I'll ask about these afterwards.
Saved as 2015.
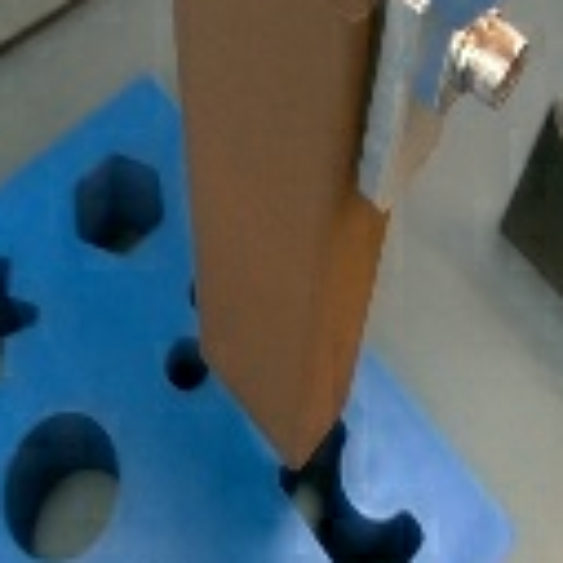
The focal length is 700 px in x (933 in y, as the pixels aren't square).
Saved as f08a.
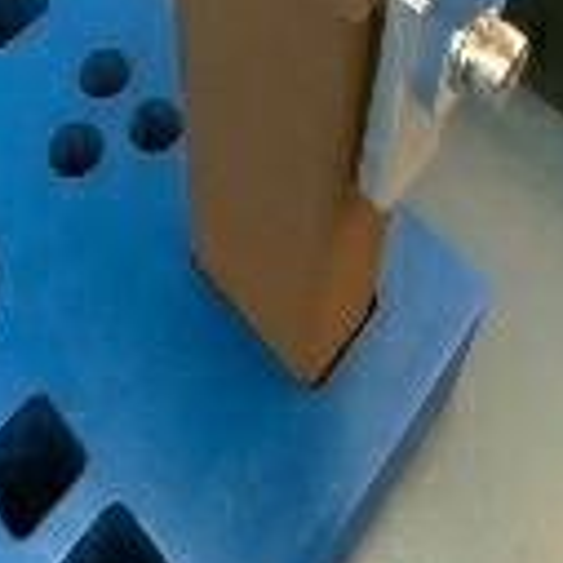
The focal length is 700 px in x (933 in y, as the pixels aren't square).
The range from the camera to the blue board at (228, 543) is 17.2 cm.
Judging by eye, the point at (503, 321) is 25.8 cm from the camera.
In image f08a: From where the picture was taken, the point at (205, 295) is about 20.0 cm away.
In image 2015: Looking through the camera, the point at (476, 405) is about 33.7 cm away.
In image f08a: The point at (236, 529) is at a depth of 17.3 cm.
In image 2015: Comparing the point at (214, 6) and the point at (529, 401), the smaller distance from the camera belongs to the point at (214, 6).
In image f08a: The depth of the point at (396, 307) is 20.1 cm.
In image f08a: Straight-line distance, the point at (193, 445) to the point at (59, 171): 9.0 cm.
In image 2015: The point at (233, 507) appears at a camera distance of 26.0 cm.
